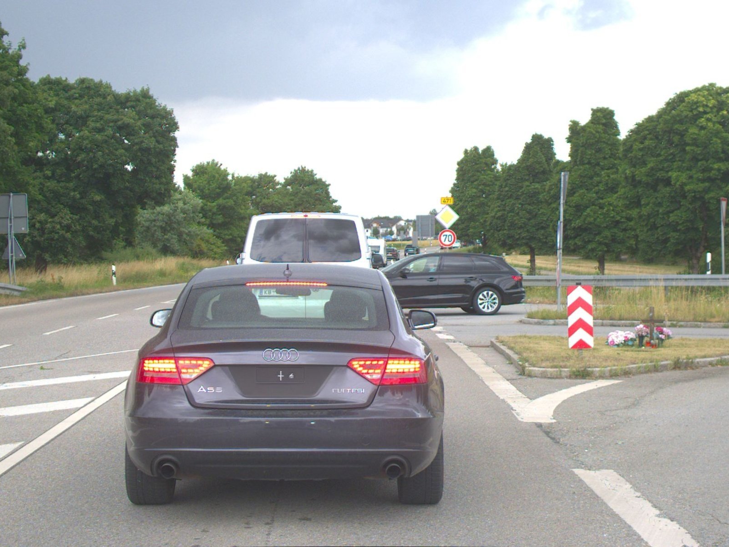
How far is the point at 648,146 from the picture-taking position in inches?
2890

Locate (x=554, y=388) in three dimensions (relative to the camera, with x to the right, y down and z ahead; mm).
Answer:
(2038, 1225, 16802)

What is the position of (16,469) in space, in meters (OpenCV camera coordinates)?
(-2.35, 1.32, 10.55)

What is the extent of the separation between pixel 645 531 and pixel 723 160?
63.7 m

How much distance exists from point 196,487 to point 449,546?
1389 mm

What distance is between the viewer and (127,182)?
76952mm

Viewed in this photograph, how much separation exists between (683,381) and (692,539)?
971 centimetres

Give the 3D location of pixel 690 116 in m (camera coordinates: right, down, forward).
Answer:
(14.84, -7.12, 71.25)

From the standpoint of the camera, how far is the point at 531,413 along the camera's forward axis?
46.7ft

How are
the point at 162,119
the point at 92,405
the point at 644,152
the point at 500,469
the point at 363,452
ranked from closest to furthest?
the point at 363,452 < the point at 500,469 < the point at 92,405 < the point at 644,152 < the point at 162,119

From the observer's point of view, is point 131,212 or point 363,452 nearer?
point 363,452

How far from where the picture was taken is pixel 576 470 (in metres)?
10.6

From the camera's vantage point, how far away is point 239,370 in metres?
8.08

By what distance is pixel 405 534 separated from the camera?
828cm

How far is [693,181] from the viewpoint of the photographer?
70004 millimetres

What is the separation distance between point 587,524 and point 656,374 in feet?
32.9

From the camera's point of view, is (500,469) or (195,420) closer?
(195,420)

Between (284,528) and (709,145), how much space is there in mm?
64169

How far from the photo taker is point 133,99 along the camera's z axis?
78936mm

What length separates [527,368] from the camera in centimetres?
1957

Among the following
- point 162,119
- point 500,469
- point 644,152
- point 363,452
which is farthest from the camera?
point 162,119

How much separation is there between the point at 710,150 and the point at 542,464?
61313mm

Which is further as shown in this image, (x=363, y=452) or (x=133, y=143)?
(x=133, y=143)
